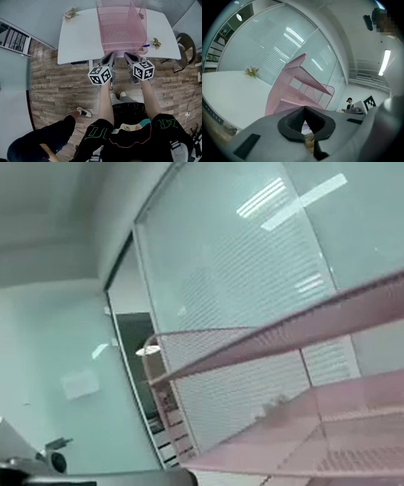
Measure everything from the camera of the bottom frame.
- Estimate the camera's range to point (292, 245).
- Roughly 0.76 m
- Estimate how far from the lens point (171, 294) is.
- Roughly 1.36 m
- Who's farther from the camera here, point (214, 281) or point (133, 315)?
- Point (133, 315)
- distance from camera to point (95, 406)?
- Roughly 1.88 m
